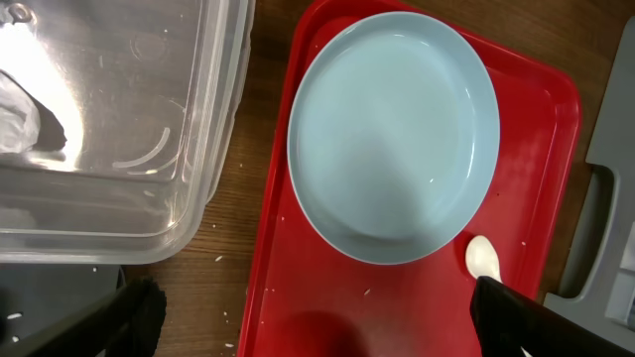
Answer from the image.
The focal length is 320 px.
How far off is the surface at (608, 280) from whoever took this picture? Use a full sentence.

Seen from the camera, the surface at (608, 280) lies at a depth of 317 mm.

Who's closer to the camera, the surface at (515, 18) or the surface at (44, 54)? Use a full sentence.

The surface at (515, 18) and the surface at (44, 54) differ in depth, and the closer of them is the surface at (44, 54).

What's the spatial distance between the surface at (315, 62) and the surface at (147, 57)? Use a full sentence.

The surface at (147, 57) lies at a distance from the surface at (315, 62) of about 101 mm.

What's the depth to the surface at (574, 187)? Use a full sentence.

The distance between the lens and the surface at (574, 187) is 351 mm.

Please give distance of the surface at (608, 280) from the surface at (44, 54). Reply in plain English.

Straight-line distance, the surface at (608, 280) to the surface at (44, 54): 489 mm.

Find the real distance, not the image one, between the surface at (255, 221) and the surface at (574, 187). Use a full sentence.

The 3D distance between the surface at (255, 221) and the surface at (574, 187) comes to 349 mm.

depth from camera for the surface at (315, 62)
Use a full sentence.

From the look of it, the surface at (315, 62) is 210 mm from the camera.

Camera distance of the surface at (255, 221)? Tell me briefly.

The surface at (255, 221) is at a depth of 230 mm.

